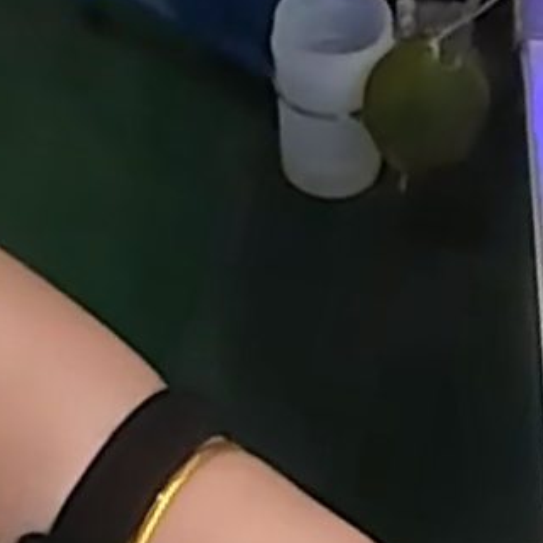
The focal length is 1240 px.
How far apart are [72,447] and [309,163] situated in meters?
0.45

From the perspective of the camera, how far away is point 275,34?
2.359 feet

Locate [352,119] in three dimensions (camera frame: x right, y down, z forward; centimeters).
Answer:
(4.8, -9.0, 72.8)

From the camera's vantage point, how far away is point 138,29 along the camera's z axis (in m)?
1.47

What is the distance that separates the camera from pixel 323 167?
0.78 metres

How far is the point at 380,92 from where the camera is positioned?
69.1 centimetres

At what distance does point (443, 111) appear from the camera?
69.1cm

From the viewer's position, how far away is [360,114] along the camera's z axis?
72.2 cm

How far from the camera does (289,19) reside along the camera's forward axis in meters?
0.72

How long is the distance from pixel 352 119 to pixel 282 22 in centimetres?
7.0

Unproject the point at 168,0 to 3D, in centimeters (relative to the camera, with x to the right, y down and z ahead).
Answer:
(-11.6, -30.5, 137.9)

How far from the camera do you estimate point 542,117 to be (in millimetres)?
619

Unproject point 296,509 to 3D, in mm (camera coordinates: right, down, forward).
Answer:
(7, 66, 352)

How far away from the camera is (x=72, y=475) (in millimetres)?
353
